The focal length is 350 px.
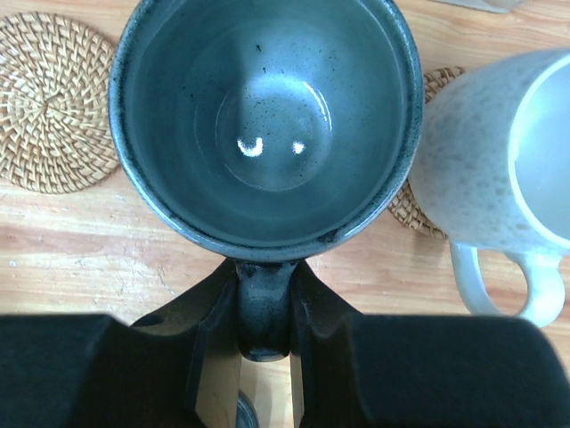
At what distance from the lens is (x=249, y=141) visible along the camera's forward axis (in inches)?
5.53

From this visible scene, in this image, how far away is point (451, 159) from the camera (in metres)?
0.15

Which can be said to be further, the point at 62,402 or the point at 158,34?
the point at 158,34

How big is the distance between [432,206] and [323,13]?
0.11m

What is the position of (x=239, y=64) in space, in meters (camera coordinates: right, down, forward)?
(-0.017, -0.056, 0.133)

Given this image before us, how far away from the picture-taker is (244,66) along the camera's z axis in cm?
13.4

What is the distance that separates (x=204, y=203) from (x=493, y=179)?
110 mm

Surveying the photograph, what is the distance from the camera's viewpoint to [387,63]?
0.352 ft

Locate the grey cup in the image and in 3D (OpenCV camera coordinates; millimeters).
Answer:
(267, 116), at (-6, -39, 141)

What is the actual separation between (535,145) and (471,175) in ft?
0.27

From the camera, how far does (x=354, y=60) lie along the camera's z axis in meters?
0.12

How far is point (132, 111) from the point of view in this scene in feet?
0.33

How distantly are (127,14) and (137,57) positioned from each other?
0.13m

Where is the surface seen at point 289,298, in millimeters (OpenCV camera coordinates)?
(2, 22, 90)

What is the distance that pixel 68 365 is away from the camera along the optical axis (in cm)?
3.0

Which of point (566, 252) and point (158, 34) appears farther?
point (566, 252)

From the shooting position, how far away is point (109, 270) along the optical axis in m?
0.21

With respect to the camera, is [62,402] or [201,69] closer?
[62,402]
